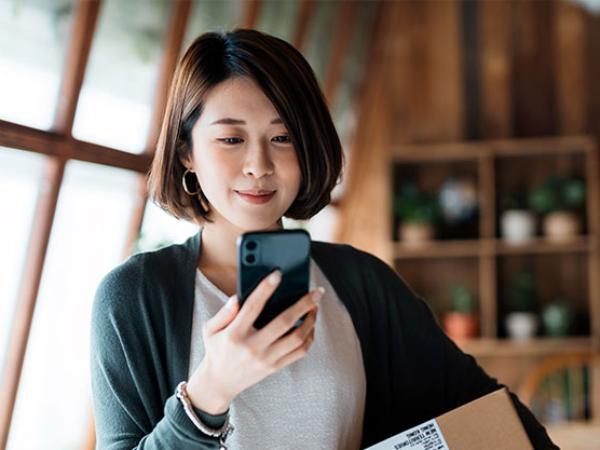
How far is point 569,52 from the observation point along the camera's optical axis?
14.7 ft

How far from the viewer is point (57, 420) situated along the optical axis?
298cm

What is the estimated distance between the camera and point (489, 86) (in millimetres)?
4654

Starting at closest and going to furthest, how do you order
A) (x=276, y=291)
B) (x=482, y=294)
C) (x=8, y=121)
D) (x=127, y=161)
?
1. (x=276, y=291)
2. (x=8, y=121)
3. (x=127, y=161)
4. (x=482, y=294)

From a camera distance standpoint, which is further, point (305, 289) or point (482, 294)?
point (482, 294)

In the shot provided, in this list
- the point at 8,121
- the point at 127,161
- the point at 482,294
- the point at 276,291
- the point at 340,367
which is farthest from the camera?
the point at 482,294

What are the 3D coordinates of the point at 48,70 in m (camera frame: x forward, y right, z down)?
(2.47, -0.87, -0.53)

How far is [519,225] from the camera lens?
14.0 ft

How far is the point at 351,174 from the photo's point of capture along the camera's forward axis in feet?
16.0

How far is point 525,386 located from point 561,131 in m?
1.64

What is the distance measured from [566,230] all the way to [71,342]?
9.39 feet

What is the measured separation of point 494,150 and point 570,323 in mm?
1138

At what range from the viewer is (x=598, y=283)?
407 centimetres

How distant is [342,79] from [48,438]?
2846 millimetres

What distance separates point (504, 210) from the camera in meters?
4.44

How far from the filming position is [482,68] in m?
4.68

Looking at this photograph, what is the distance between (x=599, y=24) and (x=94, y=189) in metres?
3.33

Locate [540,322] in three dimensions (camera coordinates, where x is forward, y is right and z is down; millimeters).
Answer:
(4362, 1488, 602)

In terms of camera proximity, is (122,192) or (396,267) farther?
(396,267)

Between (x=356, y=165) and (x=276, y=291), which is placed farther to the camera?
(x=356, y=165)

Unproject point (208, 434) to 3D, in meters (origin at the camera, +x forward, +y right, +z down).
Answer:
(0.74, -0.09, 0.22)

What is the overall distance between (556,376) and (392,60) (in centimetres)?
231

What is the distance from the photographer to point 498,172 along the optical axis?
4.55m
